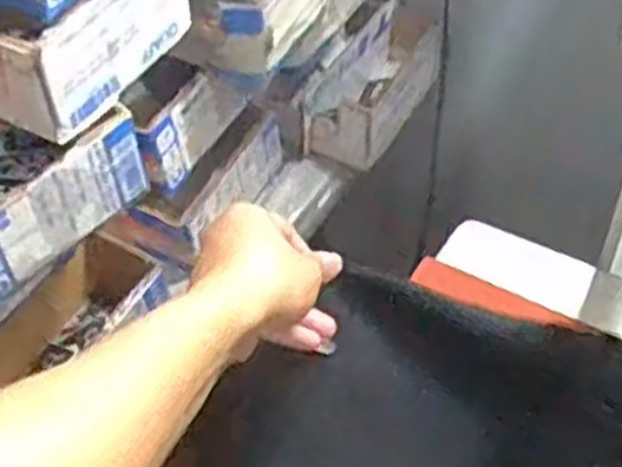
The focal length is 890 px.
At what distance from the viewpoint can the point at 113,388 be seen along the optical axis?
1.223 feet

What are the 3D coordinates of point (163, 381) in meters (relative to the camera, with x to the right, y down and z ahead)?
(-0.065, 0.066, 0.392)

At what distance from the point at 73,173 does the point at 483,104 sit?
45.1cm

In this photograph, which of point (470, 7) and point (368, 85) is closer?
point (470, 7)

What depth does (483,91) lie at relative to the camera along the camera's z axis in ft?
2.913

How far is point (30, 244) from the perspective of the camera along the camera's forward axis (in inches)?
23.32

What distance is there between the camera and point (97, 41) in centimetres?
58.0

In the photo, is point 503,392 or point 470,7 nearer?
point 503,392

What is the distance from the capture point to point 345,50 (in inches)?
35.30

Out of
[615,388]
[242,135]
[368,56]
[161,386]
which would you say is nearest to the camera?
[161,386]

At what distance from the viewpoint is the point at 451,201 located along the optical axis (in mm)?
930

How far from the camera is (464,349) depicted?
1.828 feet

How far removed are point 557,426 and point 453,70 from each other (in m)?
0.469

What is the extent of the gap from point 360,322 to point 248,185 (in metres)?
0.296

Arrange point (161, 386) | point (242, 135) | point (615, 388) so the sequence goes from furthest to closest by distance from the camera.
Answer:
point (242, 135) → point (615, 388) → point (161, 386)

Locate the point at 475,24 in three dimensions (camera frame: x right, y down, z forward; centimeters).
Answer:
(15.8, -20.1, 86.9)

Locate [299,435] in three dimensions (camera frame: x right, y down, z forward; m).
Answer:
(-0.007, 0.124, 0.541)

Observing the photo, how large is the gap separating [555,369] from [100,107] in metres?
0.346

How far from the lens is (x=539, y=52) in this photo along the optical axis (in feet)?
2.798

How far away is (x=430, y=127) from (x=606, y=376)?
441mm

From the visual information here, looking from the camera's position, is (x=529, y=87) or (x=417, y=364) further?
(x=529, y=87)

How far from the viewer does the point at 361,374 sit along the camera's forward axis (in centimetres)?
55.9

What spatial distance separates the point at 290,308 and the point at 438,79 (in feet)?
1.577
